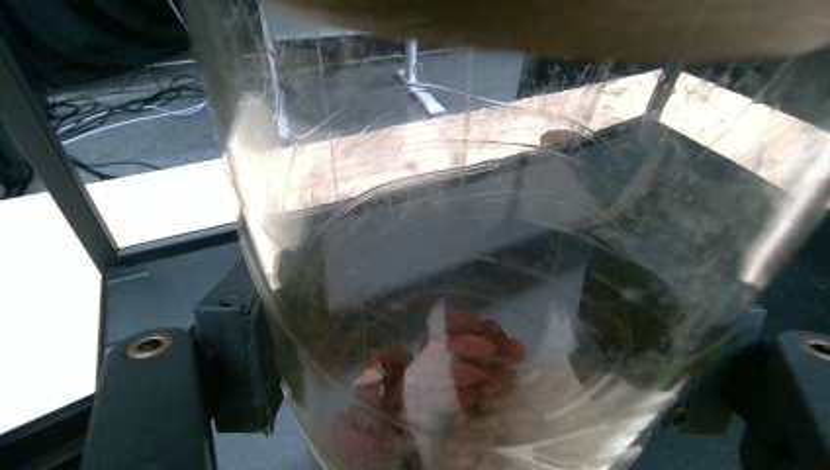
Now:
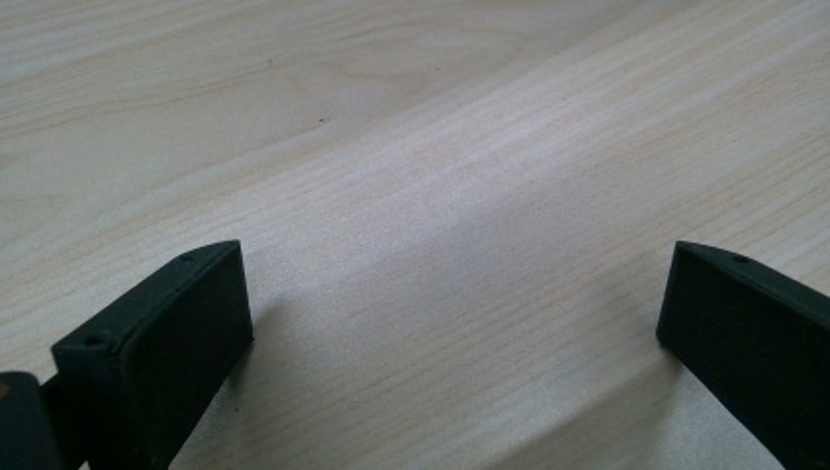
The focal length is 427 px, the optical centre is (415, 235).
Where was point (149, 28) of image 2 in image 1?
out of view
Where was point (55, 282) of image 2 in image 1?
out of view
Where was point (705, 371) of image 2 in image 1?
on the gripper
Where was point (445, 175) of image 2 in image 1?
out of view
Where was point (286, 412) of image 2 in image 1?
out of view
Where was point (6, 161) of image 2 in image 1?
out of view
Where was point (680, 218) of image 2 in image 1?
out of view
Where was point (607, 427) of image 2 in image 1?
out of view
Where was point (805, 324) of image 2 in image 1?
on the gripper
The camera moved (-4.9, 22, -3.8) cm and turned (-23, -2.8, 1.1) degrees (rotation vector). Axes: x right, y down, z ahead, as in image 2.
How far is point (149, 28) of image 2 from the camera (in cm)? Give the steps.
Same point in image 1: out of view, so can't triangulate
Depth by eye ≈ 14.6 cm
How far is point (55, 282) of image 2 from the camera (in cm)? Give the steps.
Same point in image 1: out of view, so can't triangulate
Depth by eye ≈ 10.6 cm
